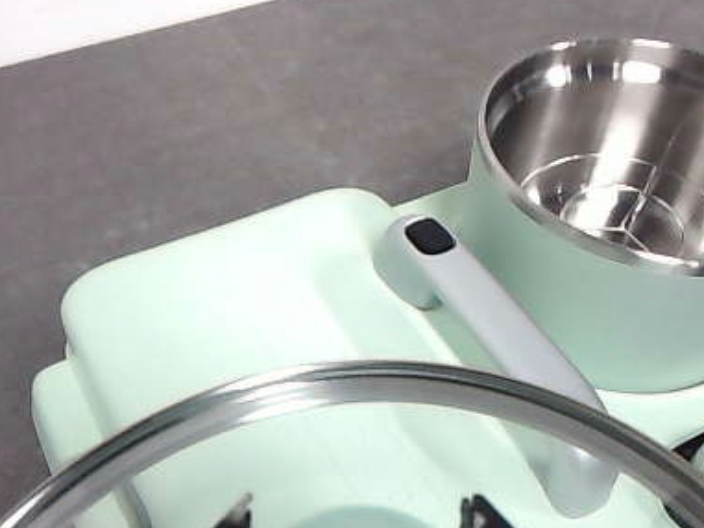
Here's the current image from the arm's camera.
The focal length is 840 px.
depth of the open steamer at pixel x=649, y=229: 44.0 cm
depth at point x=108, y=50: 66.0 cm
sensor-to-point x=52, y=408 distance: 33.9 cm
